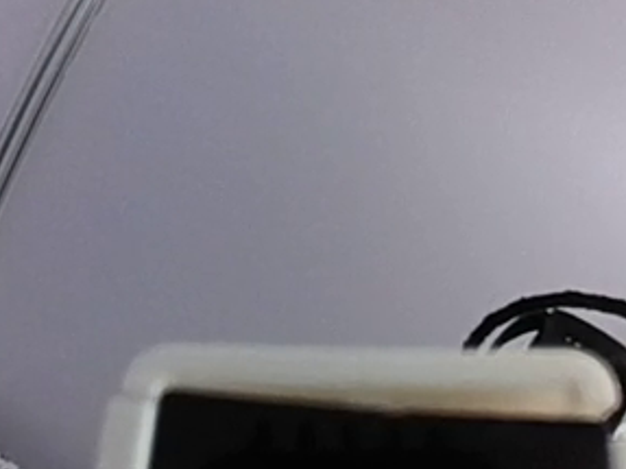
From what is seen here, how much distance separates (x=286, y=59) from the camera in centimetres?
83.9

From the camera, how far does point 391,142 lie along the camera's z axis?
0.81m

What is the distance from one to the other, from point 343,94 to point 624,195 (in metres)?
0.33

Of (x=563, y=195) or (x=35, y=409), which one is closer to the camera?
(x=563, y=195)

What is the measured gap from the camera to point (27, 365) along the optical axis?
893 millimetres

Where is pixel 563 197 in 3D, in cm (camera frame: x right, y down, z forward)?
(27.1, -4.0, 77.5)

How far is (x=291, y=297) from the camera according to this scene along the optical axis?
0.83 meters

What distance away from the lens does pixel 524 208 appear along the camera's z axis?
2.570 ft

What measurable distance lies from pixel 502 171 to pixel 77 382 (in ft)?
1.85

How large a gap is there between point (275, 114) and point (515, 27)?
28.9cm

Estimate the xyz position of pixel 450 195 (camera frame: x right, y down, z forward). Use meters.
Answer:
(0.149, -0.043, 0.799)

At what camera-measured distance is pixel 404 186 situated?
0.81 meters

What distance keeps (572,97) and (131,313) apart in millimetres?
564

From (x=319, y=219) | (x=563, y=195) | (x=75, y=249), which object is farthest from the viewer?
(x=75, y=249)

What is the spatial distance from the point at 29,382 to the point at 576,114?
734mm

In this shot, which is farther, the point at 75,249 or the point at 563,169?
the point at 75,249

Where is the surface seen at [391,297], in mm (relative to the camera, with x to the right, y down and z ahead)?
(85, 69, 808)

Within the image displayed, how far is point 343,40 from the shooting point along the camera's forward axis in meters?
0.83

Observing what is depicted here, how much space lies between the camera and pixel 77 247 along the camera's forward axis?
88.5 cm

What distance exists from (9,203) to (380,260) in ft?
1.57

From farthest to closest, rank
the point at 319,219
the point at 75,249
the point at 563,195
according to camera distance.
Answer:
1. the point at 75,249
2. the point at 319,219
3. the point at 563,195

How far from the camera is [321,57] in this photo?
83.2 centimetres
